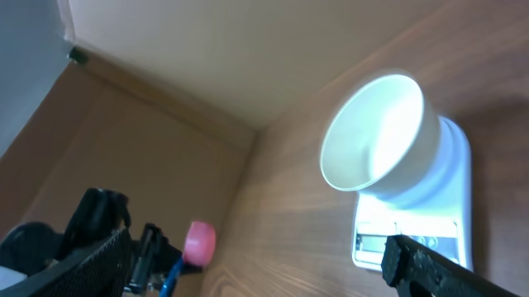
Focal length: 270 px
[request] Give me the side offset to the pink scoop, measured from the fingertips.
[reply] Left by 93mm
[request] Teleop check — nudging the hand 340mm forward, would it still be short of the white scale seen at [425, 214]?
[reply] No
[request] do i go right to grab the white scale?
[reply] Yes
[request] i need the depth for the pink scoop
[reply] About 405mm
